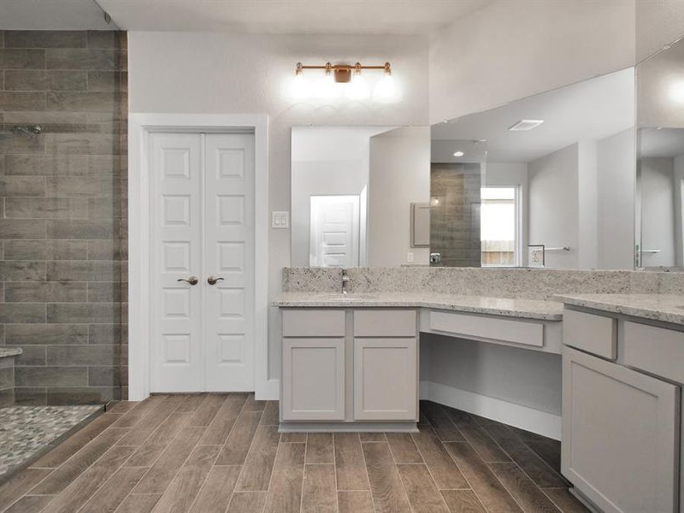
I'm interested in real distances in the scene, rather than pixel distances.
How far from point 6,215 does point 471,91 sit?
301 centimetres

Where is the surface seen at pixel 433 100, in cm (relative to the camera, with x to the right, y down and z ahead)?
(69, -117, 302)

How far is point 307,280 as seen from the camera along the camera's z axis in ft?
9.86

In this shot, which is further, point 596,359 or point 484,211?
point 484,211

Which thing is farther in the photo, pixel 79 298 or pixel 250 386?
pixel 250 386

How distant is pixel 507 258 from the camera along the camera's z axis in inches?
106

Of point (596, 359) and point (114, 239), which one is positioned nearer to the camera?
point (596, 359)

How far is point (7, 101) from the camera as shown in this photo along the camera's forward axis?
2.19 meters

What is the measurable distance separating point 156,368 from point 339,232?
1775 millimetres

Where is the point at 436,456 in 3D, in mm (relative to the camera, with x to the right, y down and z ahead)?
(507, 1081, 2178)

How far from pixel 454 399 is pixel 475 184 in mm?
1542

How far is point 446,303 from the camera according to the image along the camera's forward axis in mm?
2355

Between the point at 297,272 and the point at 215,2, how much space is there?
6.26 ft

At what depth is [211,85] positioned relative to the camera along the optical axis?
9.84 ft

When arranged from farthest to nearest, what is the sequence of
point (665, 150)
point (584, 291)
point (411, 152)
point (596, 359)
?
point (411, 152), point (584, 291), point (665, 150), point (596, 359)

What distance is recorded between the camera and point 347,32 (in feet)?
9.83

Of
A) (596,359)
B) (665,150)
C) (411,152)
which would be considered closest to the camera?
(596,359)

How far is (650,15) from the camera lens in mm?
2085

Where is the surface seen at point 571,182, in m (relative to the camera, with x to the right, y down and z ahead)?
(1.36, -0.44, 2.42)

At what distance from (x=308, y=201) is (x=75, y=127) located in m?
1.60

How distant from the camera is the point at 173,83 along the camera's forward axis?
298cm

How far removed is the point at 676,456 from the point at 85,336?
3107 mm

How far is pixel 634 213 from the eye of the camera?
2.19 metres
